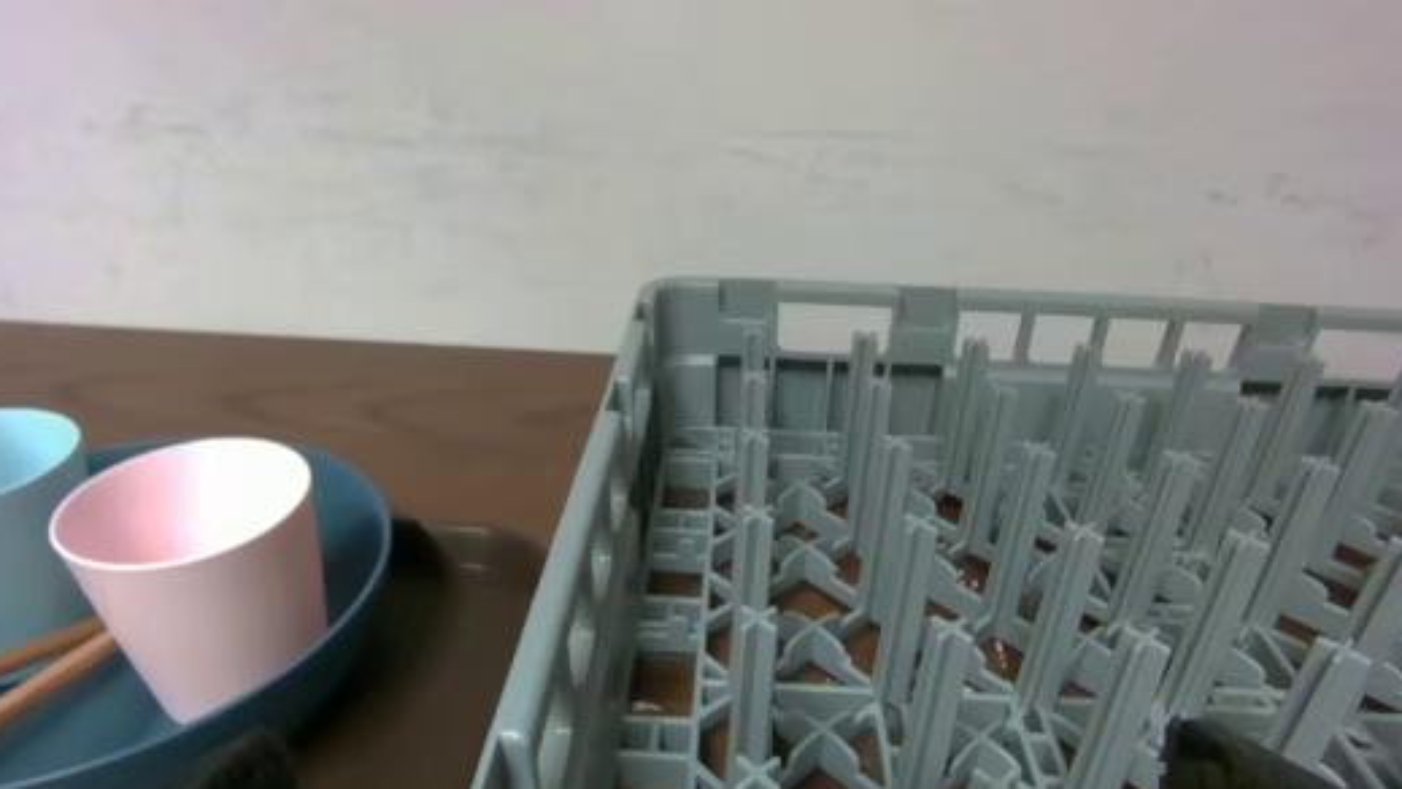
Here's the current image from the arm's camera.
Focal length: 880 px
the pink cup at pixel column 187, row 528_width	0.07 metres
